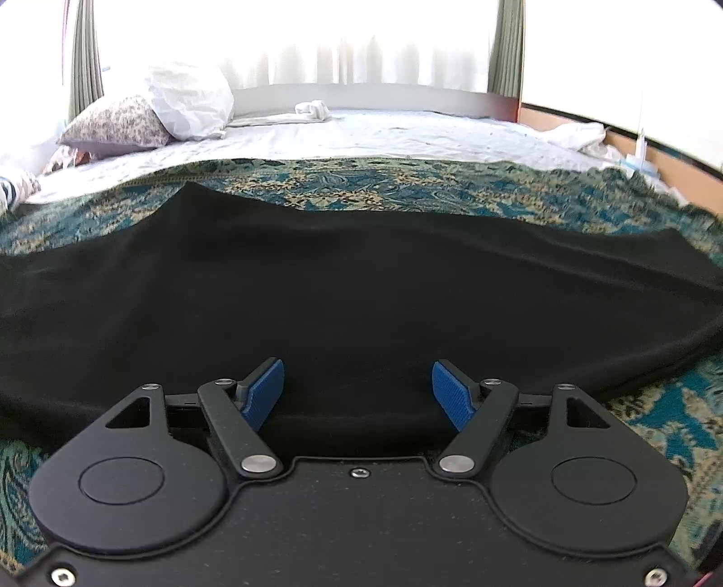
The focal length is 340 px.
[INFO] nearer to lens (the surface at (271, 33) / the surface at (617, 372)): the surface at (617, 372)
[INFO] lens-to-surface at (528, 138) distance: 36.7 inches
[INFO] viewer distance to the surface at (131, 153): 31.5 inches
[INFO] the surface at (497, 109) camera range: 61.0 inches
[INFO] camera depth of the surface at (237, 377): 6.1 inches
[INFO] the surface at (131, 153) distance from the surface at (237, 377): 39.7 inches
